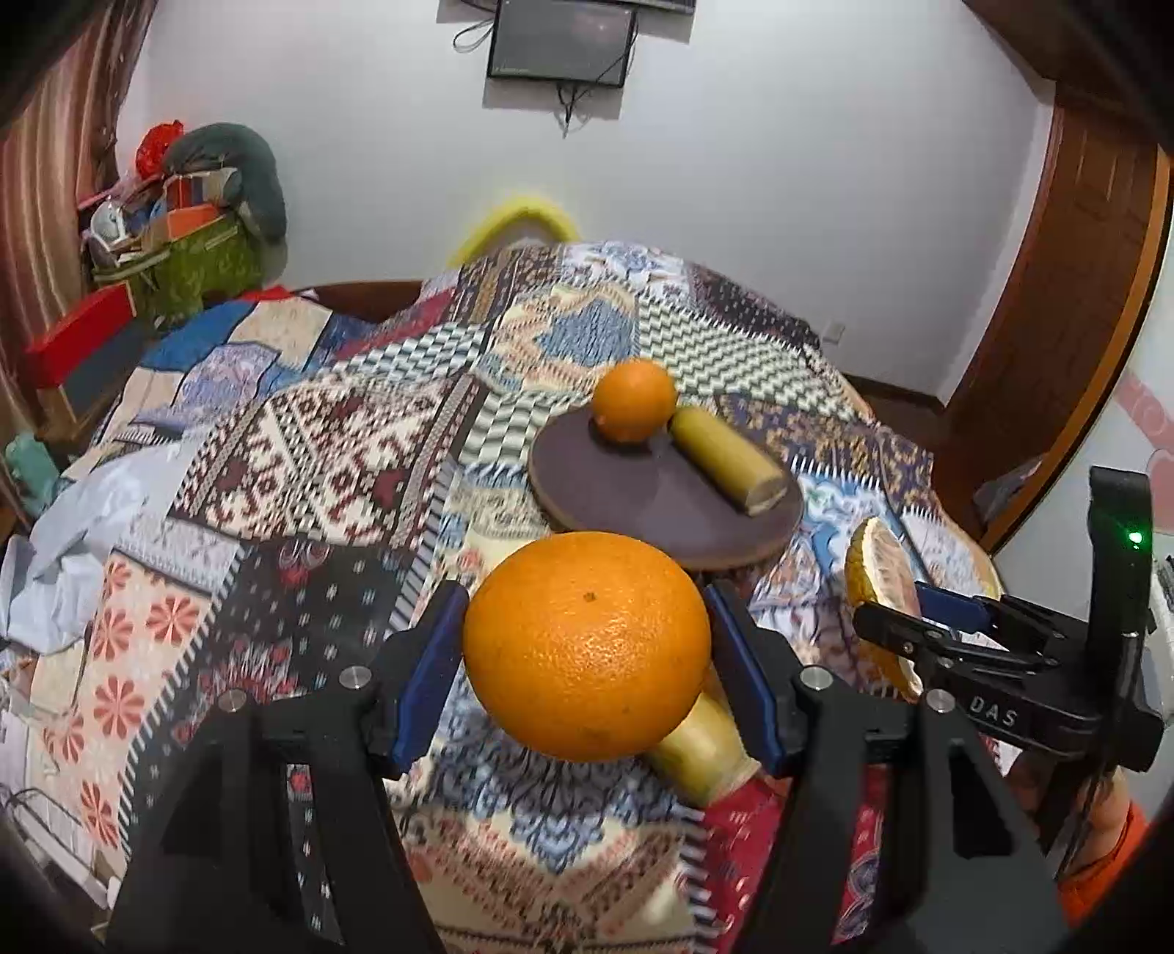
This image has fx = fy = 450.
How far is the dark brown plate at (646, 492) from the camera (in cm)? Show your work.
True size ≈ 18.0 cm
Opposite edges: (530, 455), (791, 535)
Apparent size = √((791 − 530)² + (535 − 455)²) = 273 px
Distance from the camera = focal length × true size / apparent size = 450 × 18.0 / 273 = 29.7 cm
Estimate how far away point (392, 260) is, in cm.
132.1
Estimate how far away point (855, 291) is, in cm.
148.6
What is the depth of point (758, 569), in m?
0.269
